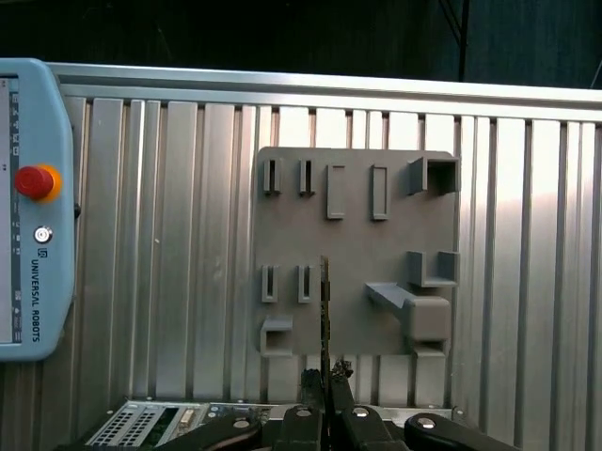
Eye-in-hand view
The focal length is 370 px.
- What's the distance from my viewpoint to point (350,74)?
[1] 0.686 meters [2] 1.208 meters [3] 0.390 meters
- [2]
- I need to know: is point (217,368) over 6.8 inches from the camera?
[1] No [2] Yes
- [2]
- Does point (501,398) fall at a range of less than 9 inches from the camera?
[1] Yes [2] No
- [2]
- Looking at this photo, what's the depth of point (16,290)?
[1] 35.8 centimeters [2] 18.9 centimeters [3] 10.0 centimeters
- [1]
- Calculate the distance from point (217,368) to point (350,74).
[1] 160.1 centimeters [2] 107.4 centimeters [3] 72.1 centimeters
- [2]
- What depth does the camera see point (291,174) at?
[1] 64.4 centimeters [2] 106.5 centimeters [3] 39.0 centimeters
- [3]
